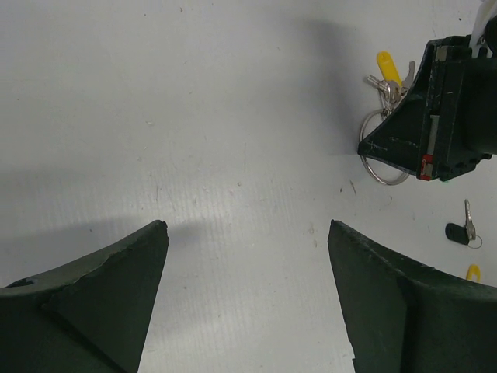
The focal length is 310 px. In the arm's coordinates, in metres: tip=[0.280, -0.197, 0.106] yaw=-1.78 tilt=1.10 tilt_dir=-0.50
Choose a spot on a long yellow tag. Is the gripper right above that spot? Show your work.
Long yellow tag: pixel (384, 58)
Spot straight below the gripper: (192, 229)
Offset right in the image ~ 0.217 m
Offset up in the image ~ 0.197 m
Image right, in the arm's axes = (cos(yaw), sin(yaw)) = (cos(-1.78), sin(-1.78)) = (-0.208, -0.978)
Image up, in the arm's axes = (-sin(yaw), cos(yaw)) = (0.978, -0.208)
Move = offset right * image right + offset up * image up = 0.217 * (-0.208, -0.978) + 0.197 * (0.978, -0.208) = (0.148, -0.253) m
New position = tip + move = (0.280, -0.197) + (0.148, -0.253) = (0.428, -0.450) m
Distance to move = sqrt(0.148**2 + (-0.253)**2) = 0.293 m
Lined up (within 0.02 m)? 0.293 >= 0.02, so no
